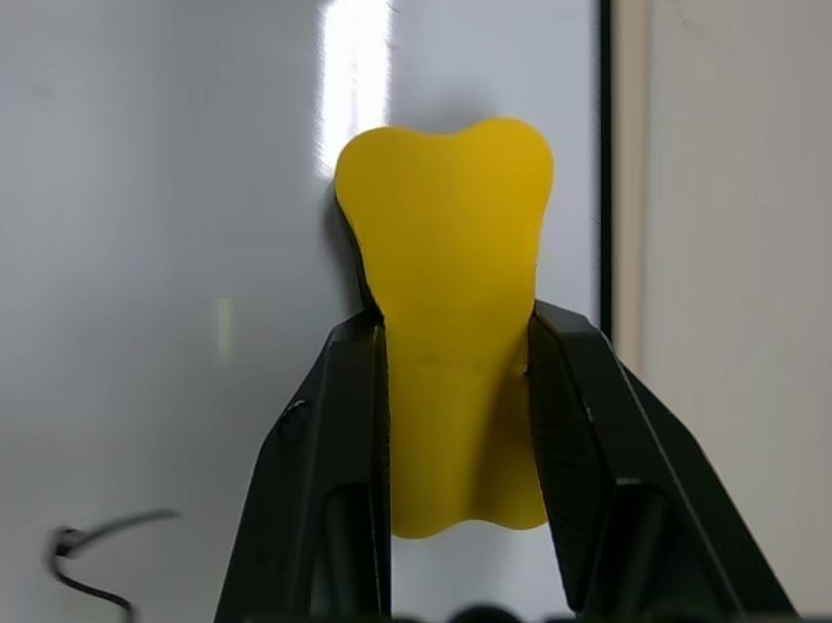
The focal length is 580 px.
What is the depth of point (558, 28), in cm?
11.1
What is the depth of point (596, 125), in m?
0.115
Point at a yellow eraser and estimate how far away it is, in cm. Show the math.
Location: (449, 259)
Edge pixels: (441, 135), (473, 519)
Size in the image = sqrt((473 - 441)**2 + (519 - 135)**2) = 385 px
True size ~ 6.3 cm
Depth = focal length * true size / size in the image = 580 * 6.3 / 385 = 9.5 cm
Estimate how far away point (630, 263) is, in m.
0.121
